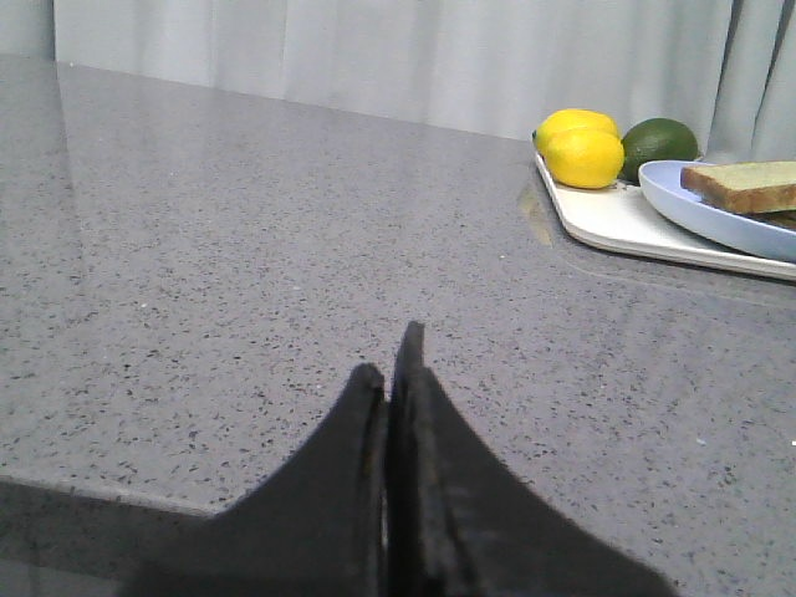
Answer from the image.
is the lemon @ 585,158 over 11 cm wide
No
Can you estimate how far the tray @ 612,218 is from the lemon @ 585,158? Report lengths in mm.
67 mm
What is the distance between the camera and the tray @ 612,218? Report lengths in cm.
50.5 cm
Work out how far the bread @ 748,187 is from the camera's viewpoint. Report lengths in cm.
44.9 cm
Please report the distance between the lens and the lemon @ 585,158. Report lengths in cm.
54.0 cm
